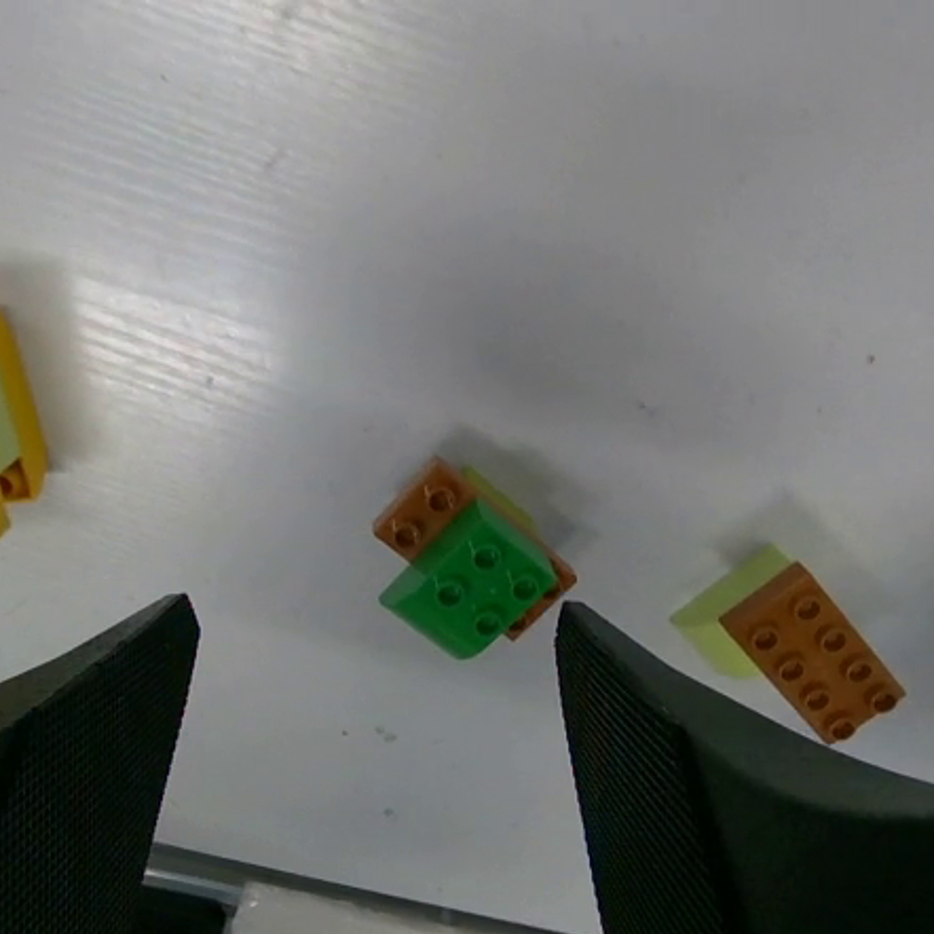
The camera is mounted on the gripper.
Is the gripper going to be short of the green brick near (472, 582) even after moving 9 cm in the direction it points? Nope.
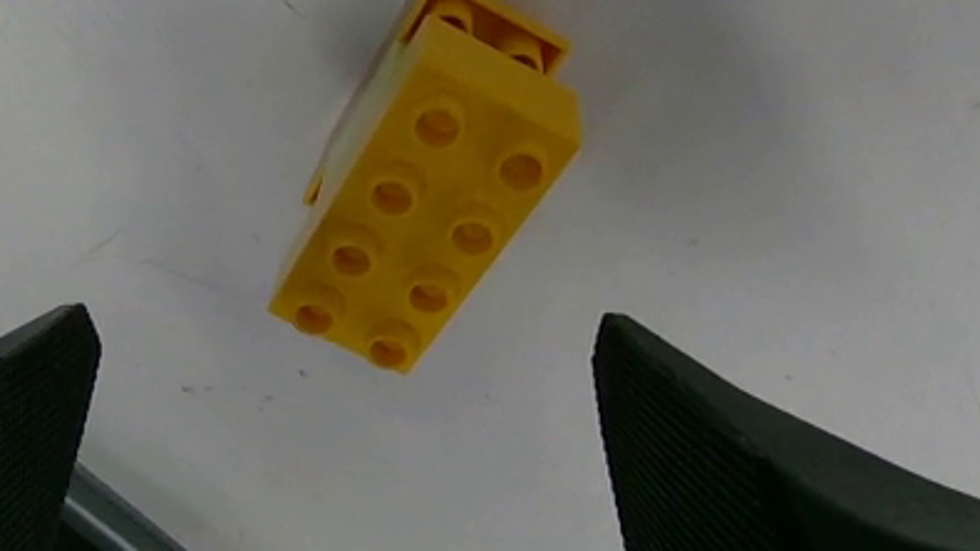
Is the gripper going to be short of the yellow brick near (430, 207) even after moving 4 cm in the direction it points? Nope.
